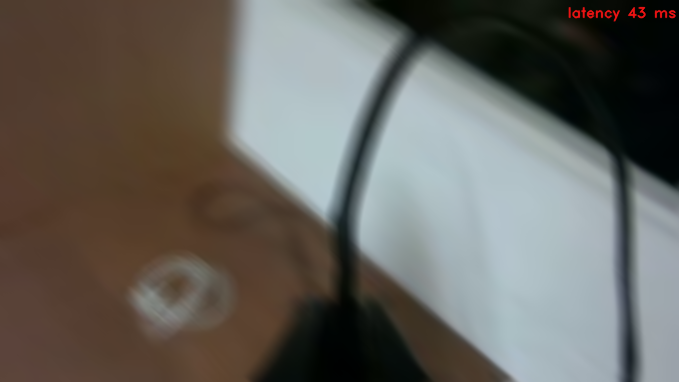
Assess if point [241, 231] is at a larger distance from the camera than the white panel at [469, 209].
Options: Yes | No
Yes
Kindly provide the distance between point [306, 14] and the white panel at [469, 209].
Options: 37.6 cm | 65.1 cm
37.6 cm
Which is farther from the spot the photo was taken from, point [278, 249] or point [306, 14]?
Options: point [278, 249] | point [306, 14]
point [278, 249]
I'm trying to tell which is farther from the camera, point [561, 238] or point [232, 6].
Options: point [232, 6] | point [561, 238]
point [232, 6]
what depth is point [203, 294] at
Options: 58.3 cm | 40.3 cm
58.3 cm
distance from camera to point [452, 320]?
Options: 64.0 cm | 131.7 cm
64.0 cm
